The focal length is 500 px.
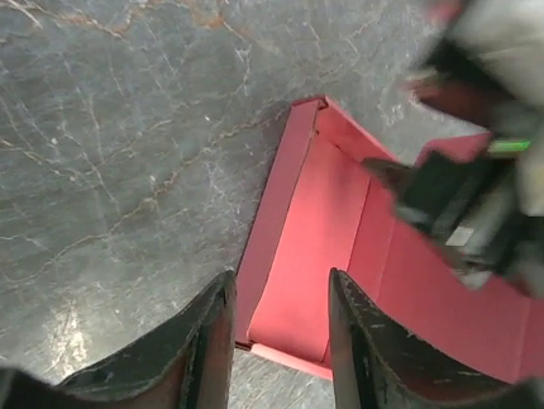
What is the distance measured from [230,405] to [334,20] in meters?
0.215

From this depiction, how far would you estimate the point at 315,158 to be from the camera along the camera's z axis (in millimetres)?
272

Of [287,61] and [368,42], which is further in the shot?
[368,42]

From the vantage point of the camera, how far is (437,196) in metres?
0.133

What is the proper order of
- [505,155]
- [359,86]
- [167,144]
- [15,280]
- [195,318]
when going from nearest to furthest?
[195,318] < [505,155] < [15,280] < [167,144] < [359,86]

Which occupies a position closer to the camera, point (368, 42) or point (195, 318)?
point (195, 318)

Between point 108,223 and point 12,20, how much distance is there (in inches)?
3.07

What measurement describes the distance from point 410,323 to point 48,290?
167 mm

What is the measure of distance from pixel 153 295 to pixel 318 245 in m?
0.100

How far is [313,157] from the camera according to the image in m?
0.271

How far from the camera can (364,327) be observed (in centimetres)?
9.9

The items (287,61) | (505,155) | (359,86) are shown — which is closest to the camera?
(505,155)

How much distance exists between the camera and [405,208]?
0.135 m

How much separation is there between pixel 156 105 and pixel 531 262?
153mm

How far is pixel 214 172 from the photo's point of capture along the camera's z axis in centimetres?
22.9

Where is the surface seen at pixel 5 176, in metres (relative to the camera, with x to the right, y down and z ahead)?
(-0.091, -0.009, 0.171)

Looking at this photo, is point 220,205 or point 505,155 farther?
point 220,205

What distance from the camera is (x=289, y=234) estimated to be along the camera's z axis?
258 mm

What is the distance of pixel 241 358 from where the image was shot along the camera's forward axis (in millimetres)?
237

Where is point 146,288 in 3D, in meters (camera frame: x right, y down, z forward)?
(-0.052, 0.034, 0.205)

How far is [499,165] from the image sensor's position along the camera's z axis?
133mm

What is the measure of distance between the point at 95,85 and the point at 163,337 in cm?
13.0

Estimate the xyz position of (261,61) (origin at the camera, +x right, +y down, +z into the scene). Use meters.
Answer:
(-0.005, -0.071, 0.249)
